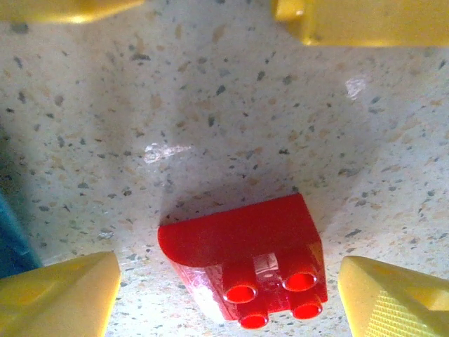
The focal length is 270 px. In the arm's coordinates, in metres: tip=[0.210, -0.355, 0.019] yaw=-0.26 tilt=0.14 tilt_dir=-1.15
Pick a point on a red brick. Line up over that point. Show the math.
Red brick: pixel (245, 267)
Going straight down, the gripper lands at: (228, 268)
Offset right in the image ≈ 0.004 m
Offset up in the image ≈ 0.015 m
Image right, in the arm's axes = (cos(yaw), sin(yaw)) = (cos(-0.26), sin(-0.26)) = (0.966, -0.257)
Image up, in the arm's axes = (-sin(yaw), cos(yaw)) = (0.257, 0.966)
Move = offset right · image right + offset up · image up = 0.004 · (0.966, -0.257) + 0.015 · (0.257, 0.966) = (0.008, 0.013) m
Goal = tip + move = (0.210, -0.355) + (0.008, 0.013) = (0.218, -0.342) m
Length of the move = √(0.008² + 0.013²) = 0.015 m
Already lined up (within 0.02 m)? 0.015 < 0.02, so yes
